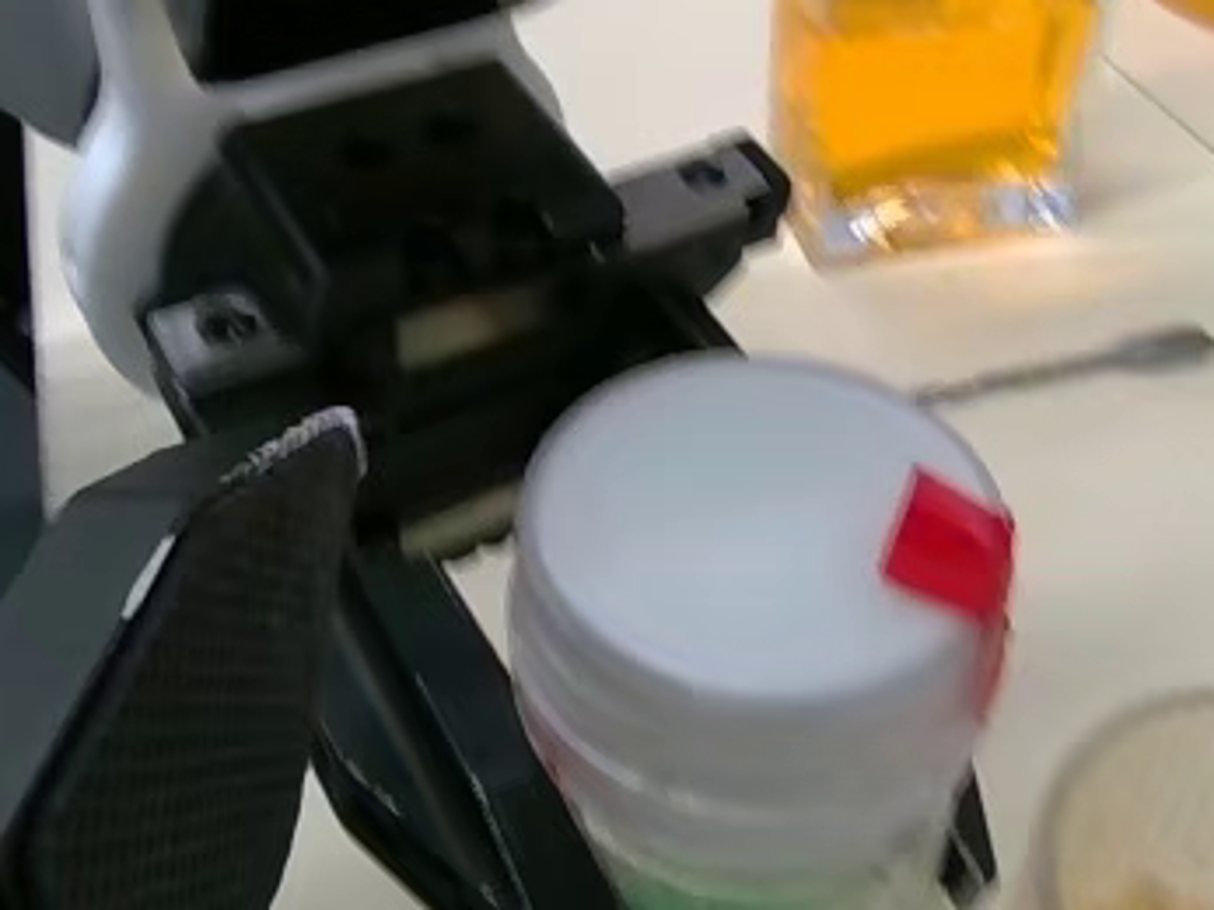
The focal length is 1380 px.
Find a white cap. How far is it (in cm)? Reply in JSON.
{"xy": [743, 701], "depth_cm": 9.7}
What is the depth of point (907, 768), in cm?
10.2
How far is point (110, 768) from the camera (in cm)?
6.3
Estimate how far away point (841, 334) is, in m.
0.415
